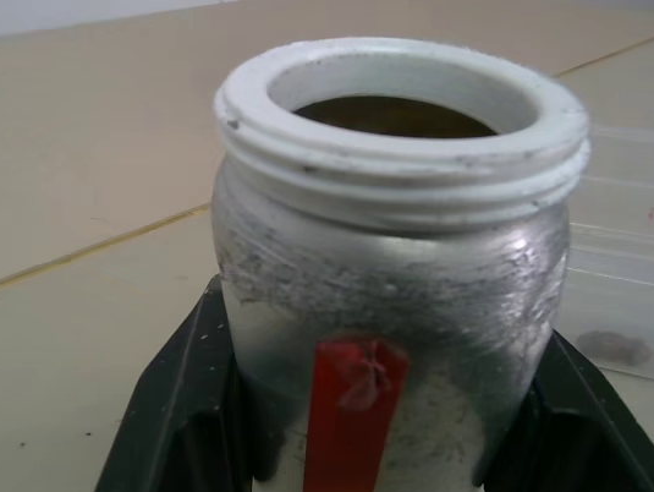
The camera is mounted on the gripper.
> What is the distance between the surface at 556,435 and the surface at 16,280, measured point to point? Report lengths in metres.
0.20 metres.
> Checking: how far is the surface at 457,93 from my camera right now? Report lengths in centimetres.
6 centimetres.
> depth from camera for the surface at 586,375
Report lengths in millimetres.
67 millimetres.
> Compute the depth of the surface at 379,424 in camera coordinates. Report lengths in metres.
0.06 metres.
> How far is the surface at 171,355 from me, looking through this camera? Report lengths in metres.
0.07 metres.
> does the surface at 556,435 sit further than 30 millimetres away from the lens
Yes.
